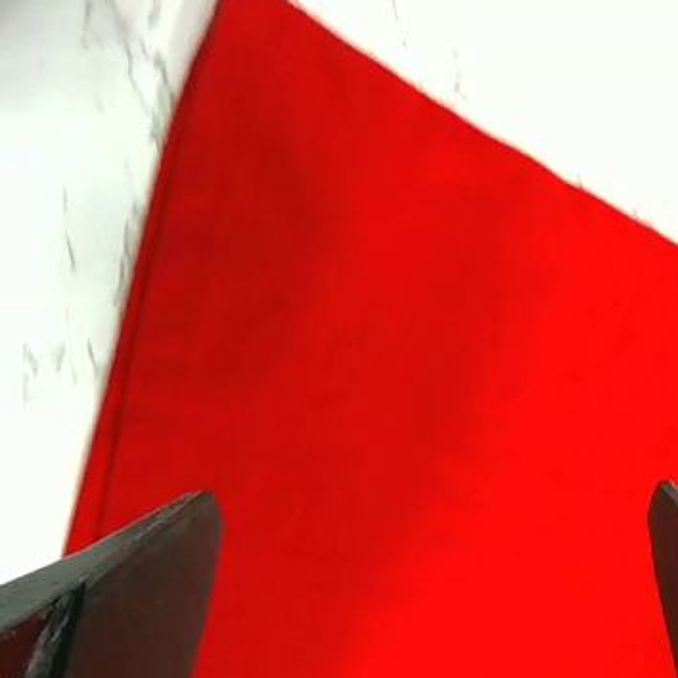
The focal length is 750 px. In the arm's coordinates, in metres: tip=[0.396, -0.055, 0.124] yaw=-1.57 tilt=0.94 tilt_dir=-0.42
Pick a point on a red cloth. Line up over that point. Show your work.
Red cloth: pixel (431, 370)
Going straight down, the gripper lands at: (273, 460)
Offset right in the picture ≈ 0.057 m
Offset up in the picture ≈ 0.029 m
Picture right, in the arm's axes = (cos(yaw), sin(yaw)) = (cos(-1.57), sin(-1.57)) = (0.001, -1.000)
Picture up, in the arm's axes = (-sin(yaw), cos(yaw)) = (1.000, 0.001)
Move = offset right × picture right + offset up × picture up = 0.057 × (0.001, -1.000) + 0.029 × (1.000, 0.001) = (0.029, -0.057) m
Target = tip + move = (0.396, -0.055) + (0.029, -0.057) = (0.425, -0.112) m
Distance to move = √(0.029² + (-0.057)²) = 0.064 m
Lined up before moving (within 0.02 m)? 0.064 ≥ 0.02, so no
